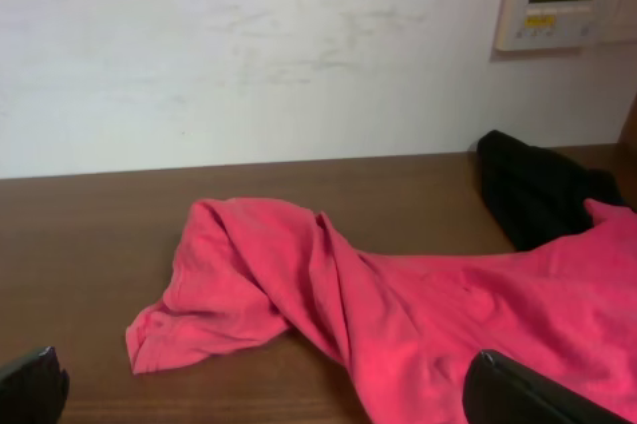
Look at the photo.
Measured sideways from the fingers, the position of the red cloth at (x=581, y=305) is 9in to the right.
The remaining forward travel before the fingers are even with the red cloth at (x=581, y=305) is 7in.
